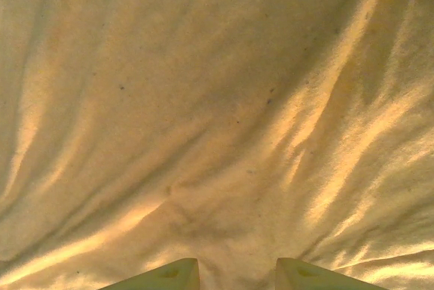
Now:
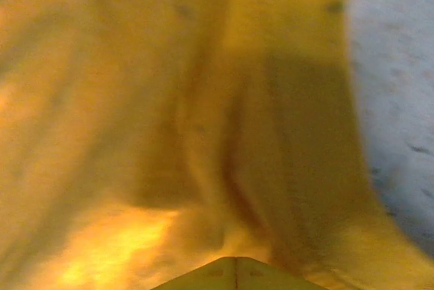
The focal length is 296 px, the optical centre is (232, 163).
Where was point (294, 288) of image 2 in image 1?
on the gripper
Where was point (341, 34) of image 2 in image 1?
out of view
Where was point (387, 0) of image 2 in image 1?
out of view
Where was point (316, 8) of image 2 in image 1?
out of view
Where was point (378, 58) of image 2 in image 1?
out of view
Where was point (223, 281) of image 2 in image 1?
on the gripper
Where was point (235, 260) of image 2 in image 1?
on the gripper
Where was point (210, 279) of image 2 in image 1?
on the gripper
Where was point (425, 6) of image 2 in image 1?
out of view
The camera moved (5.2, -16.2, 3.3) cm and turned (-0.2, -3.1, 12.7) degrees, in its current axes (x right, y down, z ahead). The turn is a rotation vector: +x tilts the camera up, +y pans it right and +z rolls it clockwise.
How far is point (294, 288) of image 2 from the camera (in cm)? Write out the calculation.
In image 1: it moves with the camera, so can't triangulate
Depth ≈ 7.1 cm
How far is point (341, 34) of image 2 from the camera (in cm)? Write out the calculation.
In image 1: out of view, so can't triangulate
Depth ≈ 8.0 cm
